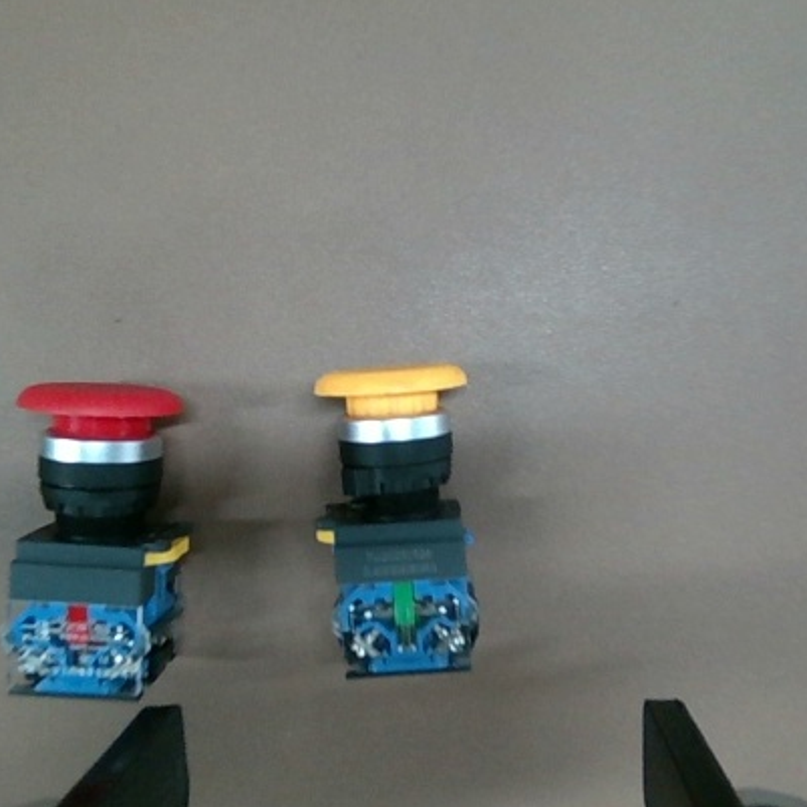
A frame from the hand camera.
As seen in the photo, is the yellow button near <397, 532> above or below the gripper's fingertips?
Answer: above
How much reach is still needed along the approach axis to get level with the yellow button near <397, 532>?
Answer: 38 mm
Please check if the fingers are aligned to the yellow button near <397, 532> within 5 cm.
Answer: yep
